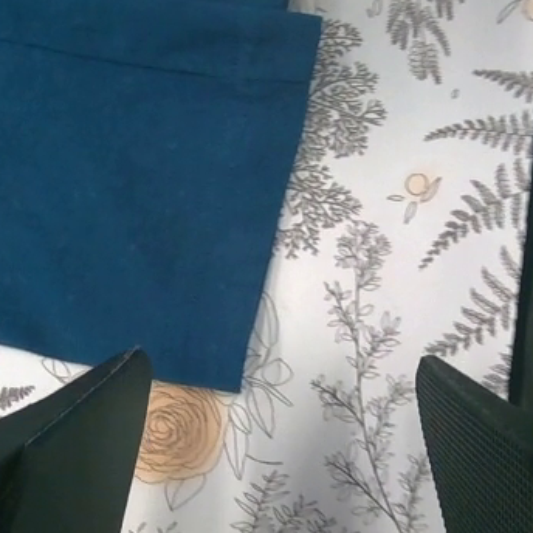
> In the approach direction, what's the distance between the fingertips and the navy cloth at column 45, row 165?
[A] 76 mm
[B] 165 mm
A
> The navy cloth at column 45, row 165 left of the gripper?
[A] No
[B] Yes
B
